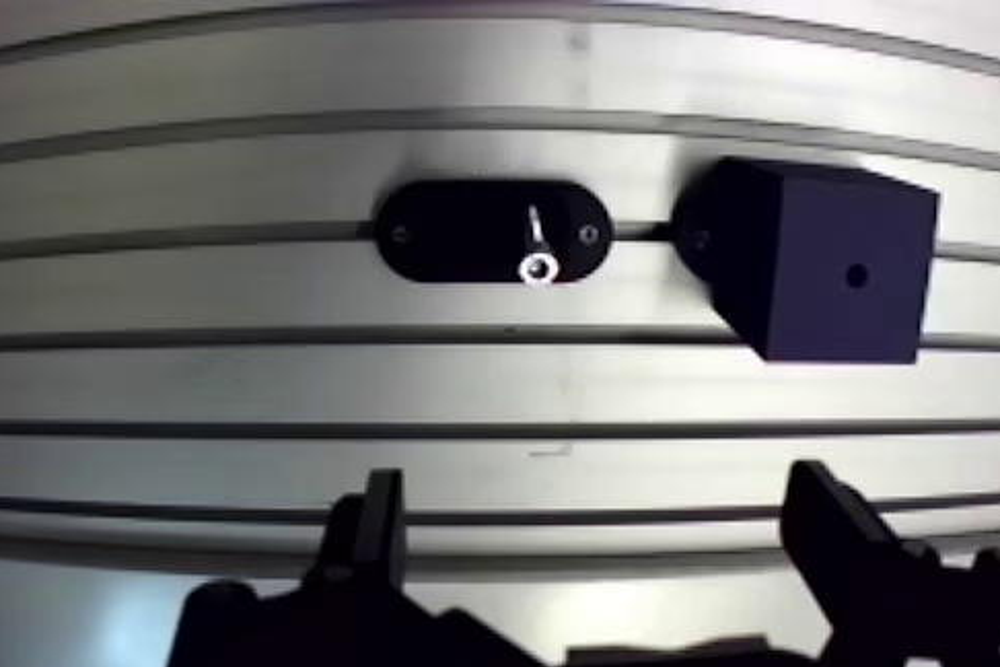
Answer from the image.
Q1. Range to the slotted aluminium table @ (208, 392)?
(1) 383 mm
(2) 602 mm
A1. 1

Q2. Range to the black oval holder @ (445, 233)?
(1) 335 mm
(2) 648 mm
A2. 1

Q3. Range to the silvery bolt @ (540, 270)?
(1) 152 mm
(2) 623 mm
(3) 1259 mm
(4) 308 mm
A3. 4

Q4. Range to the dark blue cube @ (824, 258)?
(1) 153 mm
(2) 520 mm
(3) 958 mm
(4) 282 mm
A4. 4

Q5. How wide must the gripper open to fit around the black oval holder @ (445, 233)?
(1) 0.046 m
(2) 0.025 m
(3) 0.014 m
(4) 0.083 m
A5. 1

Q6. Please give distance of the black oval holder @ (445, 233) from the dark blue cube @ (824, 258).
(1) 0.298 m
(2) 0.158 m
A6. 2

